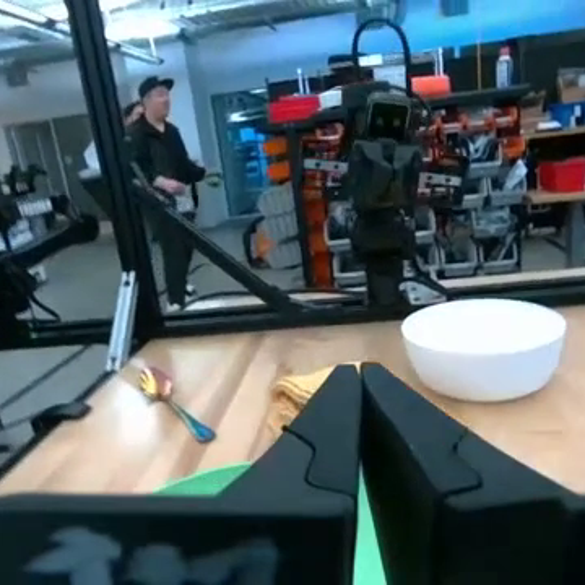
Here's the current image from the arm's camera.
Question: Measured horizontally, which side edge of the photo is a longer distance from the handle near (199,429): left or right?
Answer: Right

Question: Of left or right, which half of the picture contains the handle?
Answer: Left

